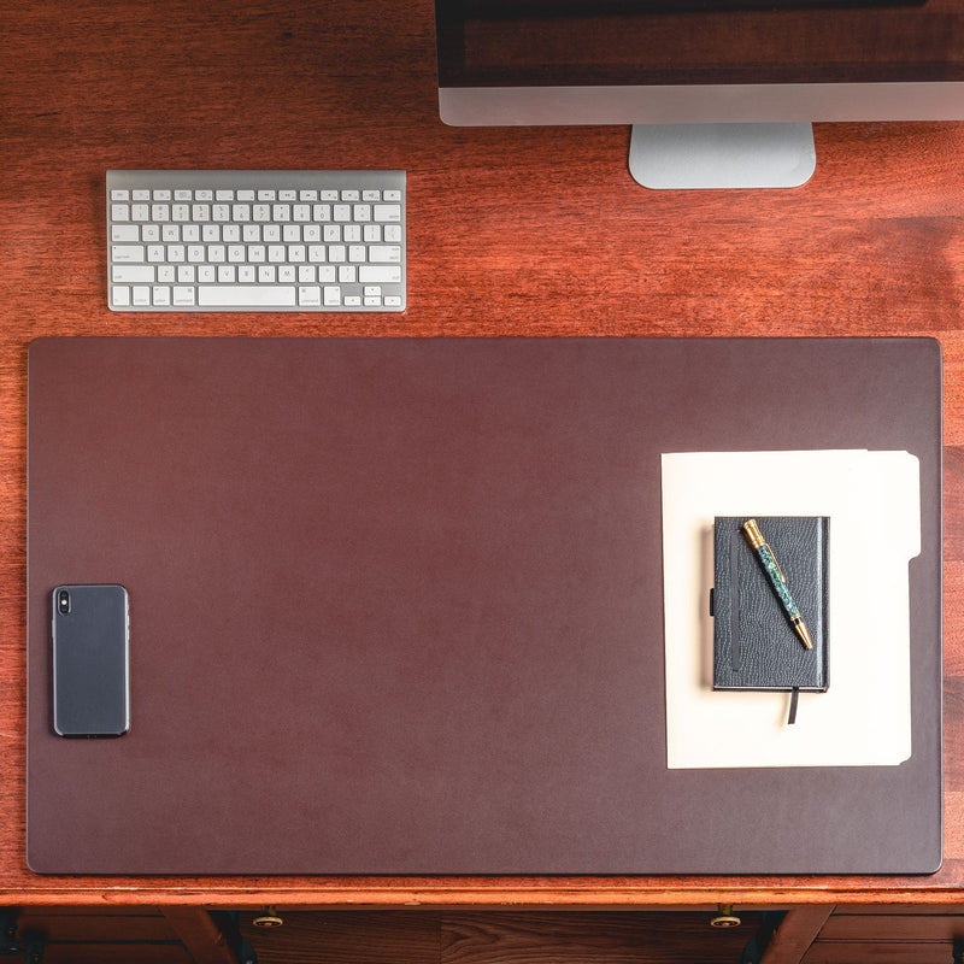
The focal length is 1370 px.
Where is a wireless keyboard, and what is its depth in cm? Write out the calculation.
Position in the image: (257, 239)
Edge pixels: (107, 239), (404, 241)
Size in pixels = sqrt((404 - 107)^2 + (241 - 239)^2) = 297 px
Actual size ≈ 28.5 cm
Distance from the camera = focal length * actual size / size in pixels = 1370 * 28.5 / 297 = 131.5 cm
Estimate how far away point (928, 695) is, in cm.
129.2
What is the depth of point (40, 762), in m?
1.284
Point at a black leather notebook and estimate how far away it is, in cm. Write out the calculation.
Position in the image: (762, 609)
Edge pixels: (766, 688), (774, 517)
Size in pixels = sqrt((774 - 766)^2 + (688 - 517)^2) = 171 px
Actual size ≈ 15.9 cm
Distance from the camera = focal length * actual size / size in pixels = 1370 * 15.9 / 171 = 127.4 cm
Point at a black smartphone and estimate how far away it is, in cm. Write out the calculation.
Position in the image: (90, 660)
Edge pixels: (90, 586), (92, 735)
Size in pixels = sqrt((92 - 90)^2 + (735 - 586)^2) = 149 px
Actual size ≈ 14.0 cm
Distance from the camera = focal length * actual size / size in pixels = 1370 * 14.0 / 149 = 128.7 cm
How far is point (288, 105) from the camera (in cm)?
134.0
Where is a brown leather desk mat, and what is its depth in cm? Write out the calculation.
Position in the image: (433, 606)
Edge pixels: (28, 599), (939, 613)
Size in pixels = sqrt((939 - 28)^2 + (613 - 599)^2) = 911 px
Actual size ≈ 86.0 cm
Distance from the camera = focal length * actual size / size in pixels = 1370 * 86.0 / 911 = 129.3 cm
